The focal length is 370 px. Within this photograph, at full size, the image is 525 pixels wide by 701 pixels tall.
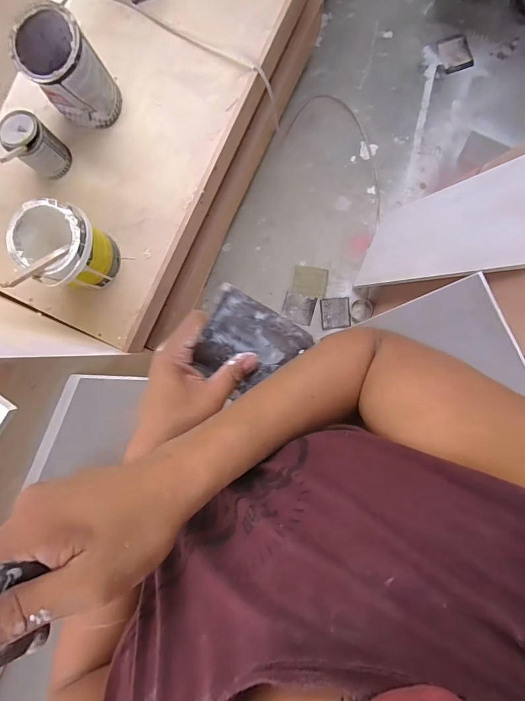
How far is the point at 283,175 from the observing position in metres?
1.445

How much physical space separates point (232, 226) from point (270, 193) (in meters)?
0.198

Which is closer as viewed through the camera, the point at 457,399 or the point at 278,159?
the point at 457,399

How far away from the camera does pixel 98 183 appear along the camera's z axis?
0.981 metres

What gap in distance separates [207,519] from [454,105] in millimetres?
1770

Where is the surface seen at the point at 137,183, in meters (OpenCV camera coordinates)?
(-0.330, -0.440, 0.984)

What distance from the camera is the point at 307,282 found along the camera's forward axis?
1.492 meters

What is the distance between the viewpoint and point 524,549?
0.505 feet

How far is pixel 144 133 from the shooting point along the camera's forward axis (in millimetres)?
994

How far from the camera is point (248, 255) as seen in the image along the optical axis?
1.443m

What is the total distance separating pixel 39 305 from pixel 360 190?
1211 mm

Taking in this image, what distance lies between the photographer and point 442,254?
1.080 m

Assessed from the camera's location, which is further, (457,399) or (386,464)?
(457,399)

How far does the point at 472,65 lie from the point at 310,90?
24.24 inches

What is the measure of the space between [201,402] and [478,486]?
0.706 feet

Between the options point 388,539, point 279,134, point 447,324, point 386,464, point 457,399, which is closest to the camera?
point 388,539

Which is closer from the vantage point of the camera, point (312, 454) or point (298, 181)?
point (312, 454)

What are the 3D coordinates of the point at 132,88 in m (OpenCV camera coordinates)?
(-0.352, -0.707, 1.006)

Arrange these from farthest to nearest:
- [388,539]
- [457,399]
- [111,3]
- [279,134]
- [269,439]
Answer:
[279,134], [111,3], [269,439], [457,399], [388,539]

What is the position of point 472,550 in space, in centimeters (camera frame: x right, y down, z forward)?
(9.2, 8.7, 16.3)

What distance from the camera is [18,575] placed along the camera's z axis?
0.191m

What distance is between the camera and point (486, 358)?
773 millimetres

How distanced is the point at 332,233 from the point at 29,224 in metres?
1.048
